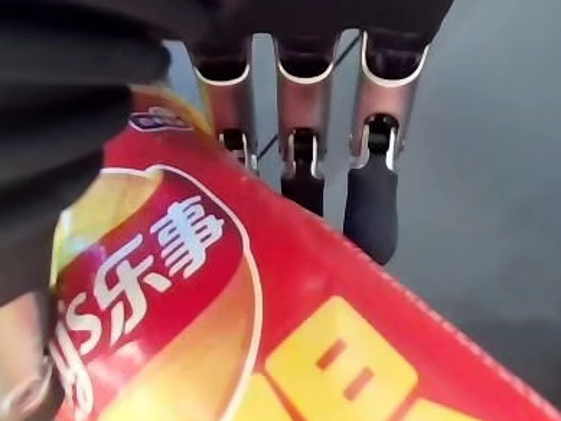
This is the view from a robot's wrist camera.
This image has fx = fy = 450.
<question>Can you tell how far point (x=186, y=237) is from the camera?</question>
<answer>The distance between the camera and point (x=186, y=237) comes out to 8.4 centimeters.</answer>
<question>How far does point (x=133, y=140) lie from the point of view of this shot?</question>
<answer>Looking through the camera, point (x=133, y=140) is about 9.7 centimeters away.</answer>
<question>please estimate depth for point (x=316, y=231)</question>
<answer>The camera sees point (x=316, y=231) at a depth of 8.6 centimeters.</answer>
